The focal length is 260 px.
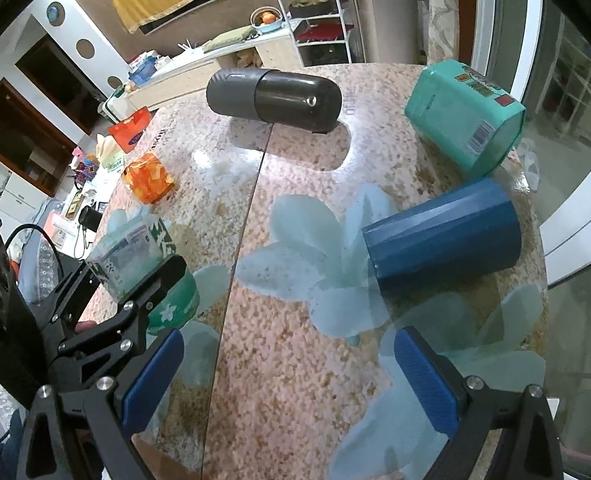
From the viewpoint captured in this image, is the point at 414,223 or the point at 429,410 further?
the point at 414,223

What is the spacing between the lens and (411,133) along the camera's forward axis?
0.852ft

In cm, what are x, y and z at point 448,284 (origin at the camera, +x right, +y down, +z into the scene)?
(13.3, 3.7, 19.0)

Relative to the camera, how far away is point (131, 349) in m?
0.099

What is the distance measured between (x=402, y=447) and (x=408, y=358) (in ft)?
0.445

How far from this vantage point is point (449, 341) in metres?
0.171

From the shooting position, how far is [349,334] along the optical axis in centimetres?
19.8

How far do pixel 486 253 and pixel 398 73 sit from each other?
1.056ft

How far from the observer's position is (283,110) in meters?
0.267

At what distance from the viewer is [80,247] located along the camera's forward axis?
2.772 ft

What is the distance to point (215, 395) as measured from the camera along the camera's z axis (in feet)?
0.666

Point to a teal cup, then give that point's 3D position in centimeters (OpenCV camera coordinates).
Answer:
[466, 117], at (14.1, -10.4, 15.7)

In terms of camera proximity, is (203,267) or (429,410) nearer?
(429,410)

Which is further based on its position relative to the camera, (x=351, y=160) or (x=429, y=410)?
(x=351, y=160)

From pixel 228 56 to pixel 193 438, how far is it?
208.6 cm

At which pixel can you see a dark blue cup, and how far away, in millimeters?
(445, 235), 146 millimeters

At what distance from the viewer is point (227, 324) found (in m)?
0.229

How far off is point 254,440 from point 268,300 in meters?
0.138

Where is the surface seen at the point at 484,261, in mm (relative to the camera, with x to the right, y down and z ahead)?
(132, 12, 140)
